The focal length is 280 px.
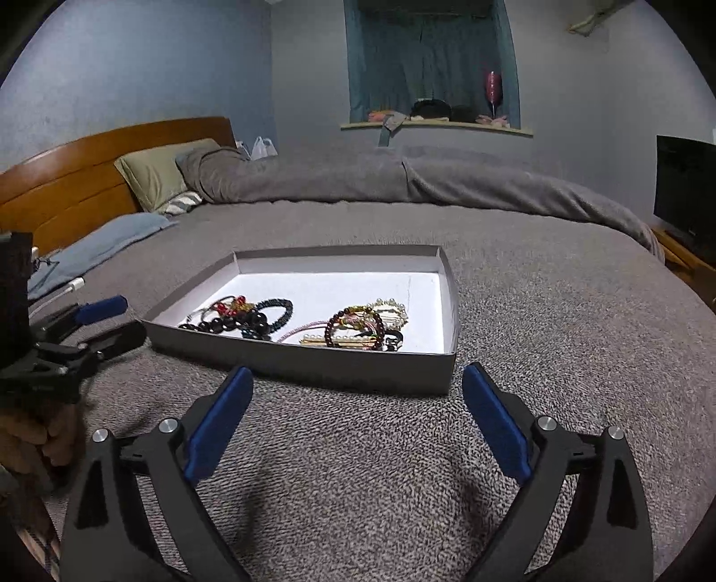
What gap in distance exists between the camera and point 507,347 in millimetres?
198

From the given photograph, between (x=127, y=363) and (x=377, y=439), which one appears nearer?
(x=377, y=439)

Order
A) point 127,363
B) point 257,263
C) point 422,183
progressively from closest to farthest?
point 127,363 < point 257,263 < point 422,183

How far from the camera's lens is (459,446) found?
0.13m

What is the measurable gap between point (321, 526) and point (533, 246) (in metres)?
0.47

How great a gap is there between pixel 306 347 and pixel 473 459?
0.399 feet

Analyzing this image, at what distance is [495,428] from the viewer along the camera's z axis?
0.254 feet

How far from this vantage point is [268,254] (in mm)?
367

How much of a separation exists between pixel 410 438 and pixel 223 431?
4.11 inches

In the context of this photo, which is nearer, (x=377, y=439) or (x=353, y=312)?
(x=377, y=439)

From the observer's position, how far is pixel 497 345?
0.20 metres

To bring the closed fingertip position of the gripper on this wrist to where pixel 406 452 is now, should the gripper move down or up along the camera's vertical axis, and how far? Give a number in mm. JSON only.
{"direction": "down", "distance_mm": 51}

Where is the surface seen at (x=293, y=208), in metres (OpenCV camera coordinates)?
(-0.178, -0.251, 0.771)

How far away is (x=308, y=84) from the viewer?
1934 mm

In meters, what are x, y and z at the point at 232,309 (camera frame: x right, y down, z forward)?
(-0.134, 0.016, 0.282)

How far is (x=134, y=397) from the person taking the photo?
0.544 ft

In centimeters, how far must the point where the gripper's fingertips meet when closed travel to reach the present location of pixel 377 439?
5.0

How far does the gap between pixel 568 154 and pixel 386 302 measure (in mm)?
2425

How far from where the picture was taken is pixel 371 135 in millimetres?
2055

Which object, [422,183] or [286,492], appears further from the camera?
[422,183]

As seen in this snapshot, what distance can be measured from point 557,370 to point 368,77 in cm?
269.7

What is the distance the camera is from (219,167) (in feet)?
3.56

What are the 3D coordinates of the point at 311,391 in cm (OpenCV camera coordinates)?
(-2.9, 6.6, 17.8)

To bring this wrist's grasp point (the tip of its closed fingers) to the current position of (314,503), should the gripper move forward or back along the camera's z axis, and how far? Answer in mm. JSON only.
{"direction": "back", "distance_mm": 19}

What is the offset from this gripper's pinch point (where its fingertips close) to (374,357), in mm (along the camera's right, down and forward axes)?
(11, 2, 34)

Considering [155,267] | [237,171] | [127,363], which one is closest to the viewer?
[127,363]

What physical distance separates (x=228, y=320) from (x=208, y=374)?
7.2 centimetres
